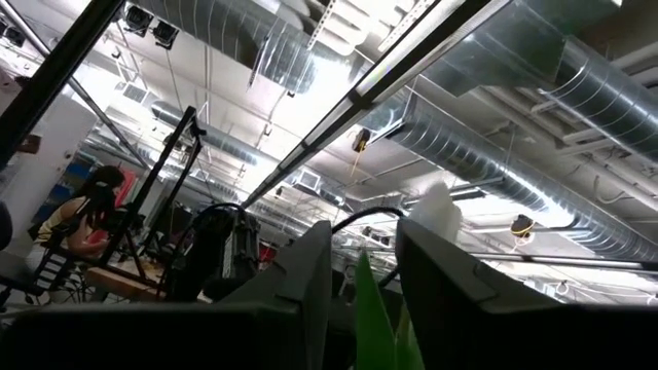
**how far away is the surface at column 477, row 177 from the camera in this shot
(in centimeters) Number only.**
315

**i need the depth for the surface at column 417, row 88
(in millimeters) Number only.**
2760

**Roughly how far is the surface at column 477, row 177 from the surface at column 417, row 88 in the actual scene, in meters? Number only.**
1.06

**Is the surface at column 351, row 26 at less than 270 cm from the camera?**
yep

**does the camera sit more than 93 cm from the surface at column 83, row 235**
yep

